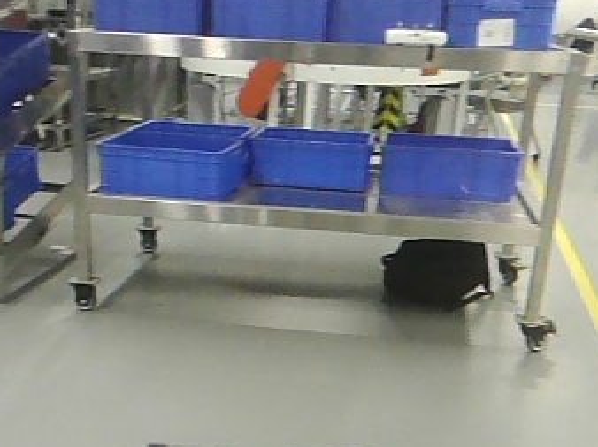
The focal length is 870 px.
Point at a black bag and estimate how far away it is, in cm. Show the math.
Position in the image: (432, 274)
Edges: (383, 275), (489, 275)
Apparent span = 489 − 383 = 106 px
True span ≈ 34.7 cm
Depth = focal length × true span / apparent span = 870 × 34.7 / 106 = 284.8 cm
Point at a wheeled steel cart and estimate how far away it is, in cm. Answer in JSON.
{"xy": [308, 52], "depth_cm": 243.8}
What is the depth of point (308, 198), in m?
2.734
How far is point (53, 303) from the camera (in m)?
2.872
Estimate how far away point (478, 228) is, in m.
2.517
